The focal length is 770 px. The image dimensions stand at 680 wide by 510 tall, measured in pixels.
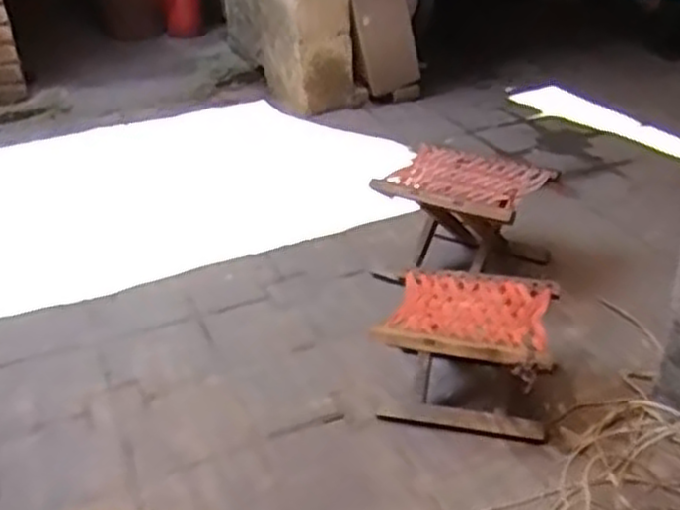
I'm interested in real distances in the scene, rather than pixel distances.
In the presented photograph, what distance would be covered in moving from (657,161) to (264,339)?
138.1 cm

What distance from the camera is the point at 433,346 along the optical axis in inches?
49.13

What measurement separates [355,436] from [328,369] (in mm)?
184

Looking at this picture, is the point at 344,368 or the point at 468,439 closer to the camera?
the point at 468,439

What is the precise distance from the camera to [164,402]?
4.684 ft

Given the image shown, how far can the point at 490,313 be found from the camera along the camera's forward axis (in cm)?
130.7

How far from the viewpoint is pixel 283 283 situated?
69.19 inches

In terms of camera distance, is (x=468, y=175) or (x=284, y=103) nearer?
(x=468, y=175)

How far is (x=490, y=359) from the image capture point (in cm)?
121.4

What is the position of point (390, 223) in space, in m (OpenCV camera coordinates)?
(0.132, -0.083, 2.025)

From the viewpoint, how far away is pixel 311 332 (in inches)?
61.79

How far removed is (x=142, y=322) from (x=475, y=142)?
1325 millimetres

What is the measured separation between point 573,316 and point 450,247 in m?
0.351

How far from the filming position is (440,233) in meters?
1.843

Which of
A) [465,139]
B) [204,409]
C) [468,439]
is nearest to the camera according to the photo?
[468,439]

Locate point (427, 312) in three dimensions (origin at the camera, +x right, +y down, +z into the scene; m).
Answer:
(0.151, 0.098, 1.325)

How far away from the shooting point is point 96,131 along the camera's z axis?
2.792m

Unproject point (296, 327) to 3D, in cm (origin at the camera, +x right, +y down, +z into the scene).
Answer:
(-8.9, 14.8, 158.9)

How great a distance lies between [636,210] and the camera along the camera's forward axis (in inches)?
83.26

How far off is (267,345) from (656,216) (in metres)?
1.182

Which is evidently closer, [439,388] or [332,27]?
[439,388]

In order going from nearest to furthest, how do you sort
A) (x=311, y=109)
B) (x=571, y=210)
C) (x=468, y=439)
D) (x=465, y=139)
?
1. (x=468, y=439)
2. (x=571, y=210)
3. (x=465, y=139)
4. (x=311, y=109)

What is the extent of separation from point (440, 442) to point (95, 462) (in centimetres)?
59.1
